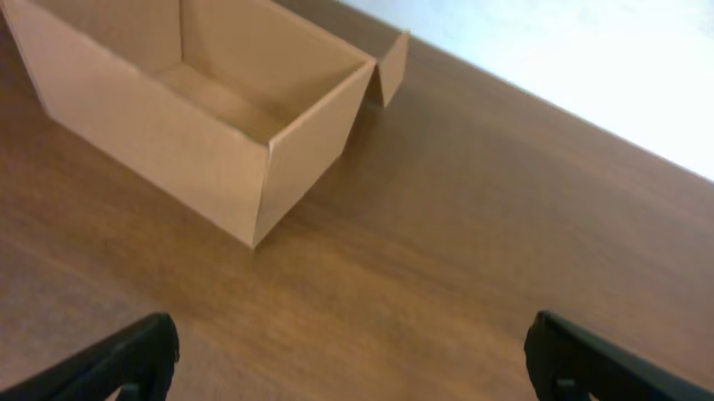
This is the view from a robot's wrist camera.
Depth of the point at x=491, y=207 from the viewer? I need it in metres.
0.360
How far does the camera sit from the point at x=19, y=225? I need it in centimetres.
21.9
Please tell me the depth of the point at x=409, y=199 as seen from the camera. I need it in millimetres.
333
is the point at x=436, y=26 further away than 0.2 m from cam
Yes.
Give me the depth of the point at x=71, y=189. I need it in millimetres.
242
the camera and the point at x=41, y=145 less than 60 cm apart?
Yes.
